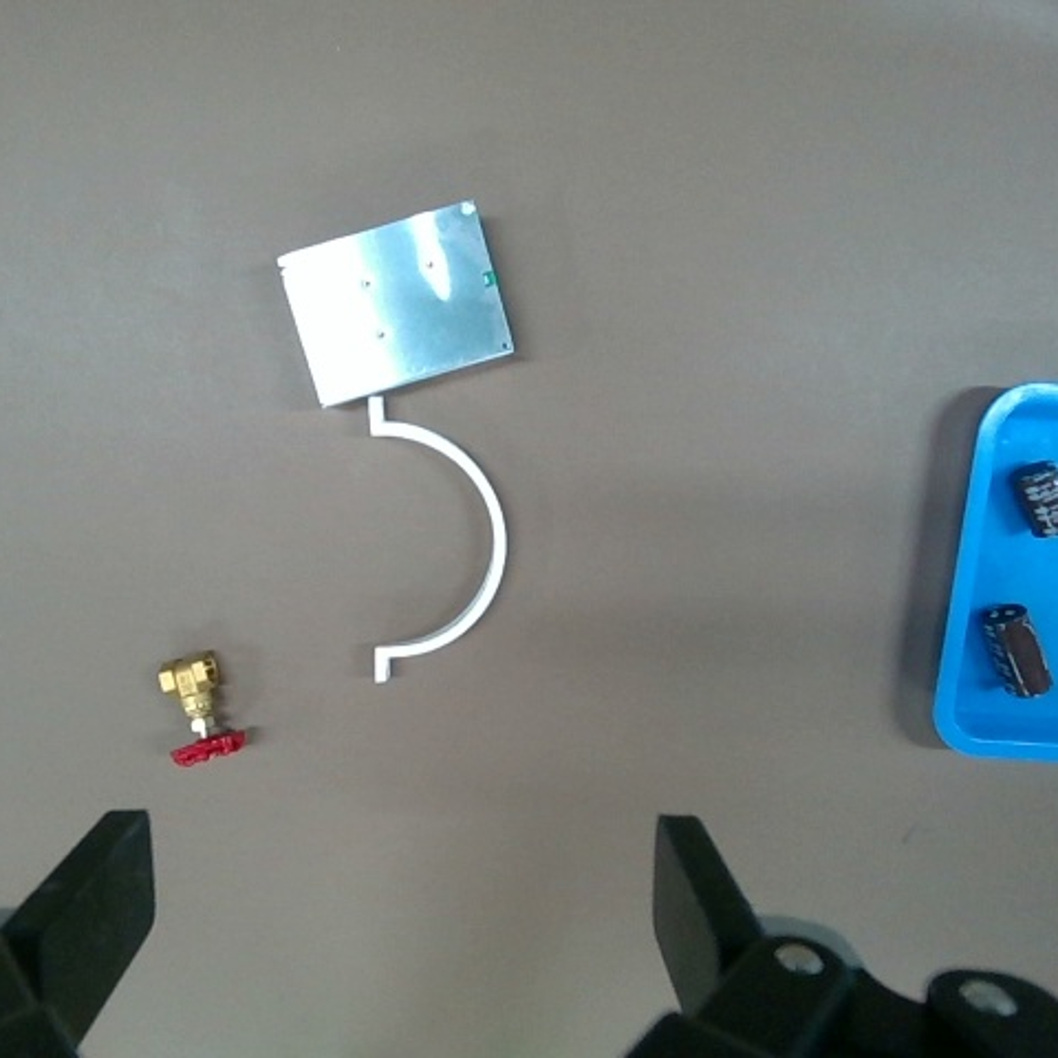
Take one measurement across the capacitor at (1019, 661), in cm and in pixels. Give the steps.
Actual size ≈ 6.6 cm
Endpoints: (997, 606), (1033, 694)
Apparent size = √((1033 - 997)² + (694 - 606)²) = 95 px
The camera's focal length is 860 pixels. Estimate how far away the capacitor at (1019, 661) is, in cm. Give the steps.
Distance from the camera = focal length × actual size / apparent size = 860 × 6.6 / 95 = 59.7 cm
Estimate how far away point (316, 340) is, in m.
0.546
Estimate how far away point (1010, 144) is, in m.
0.568
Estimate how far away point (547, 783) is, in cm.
63.6
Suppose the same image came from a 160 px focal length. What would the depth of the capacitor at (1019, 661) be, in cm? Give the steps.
Distance from the camera = focal length × actual size / apparent size = 160 × 6.6 / 95 = 11.1 cm
